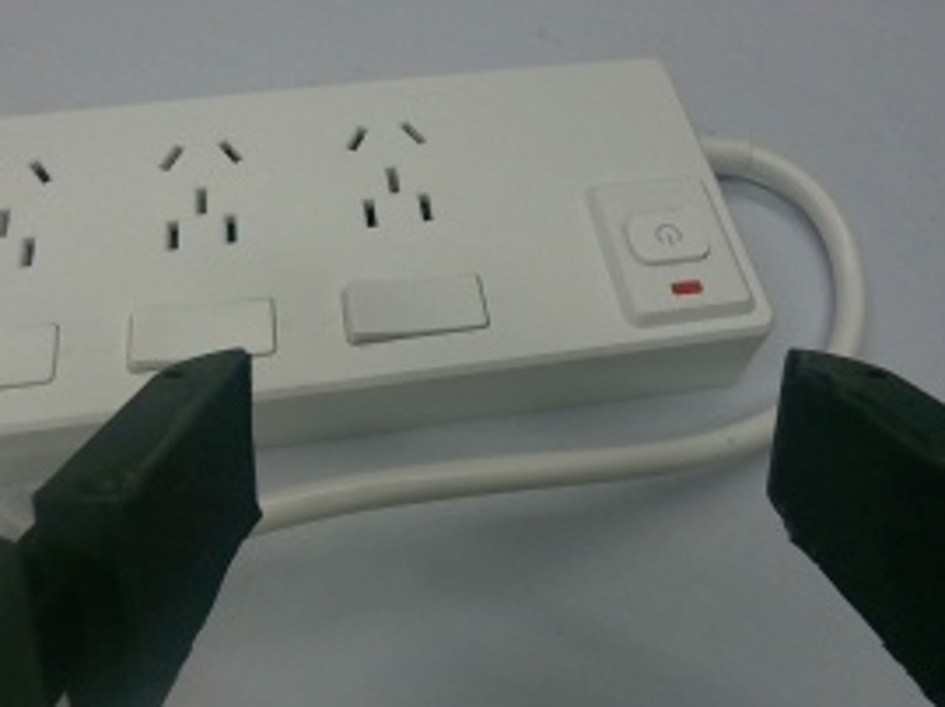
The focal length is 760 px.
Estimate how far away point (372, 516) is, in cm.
16.5
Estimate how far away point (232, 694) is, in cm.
14.7
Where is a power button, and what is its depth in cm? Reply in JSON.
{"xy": [663, 232], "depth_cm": 17.0}
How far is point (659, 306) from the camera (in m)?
0.161
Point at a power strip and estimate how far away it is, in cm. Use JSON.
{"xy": [453, 239], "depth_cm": 17.1}
